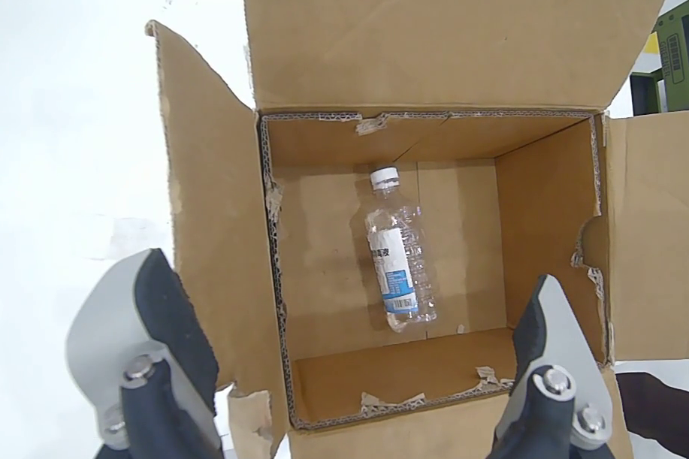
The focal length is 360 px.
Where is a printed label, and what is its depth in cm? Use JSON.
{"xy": [388, 249], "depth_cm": 38.3}
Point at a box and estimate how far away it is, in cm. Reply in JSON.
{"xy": [461, 46], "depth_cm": 24.6}
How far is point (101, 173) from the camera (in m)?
0.367
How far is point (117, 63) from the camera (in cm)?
36.6
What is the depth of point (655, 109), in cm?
113.4
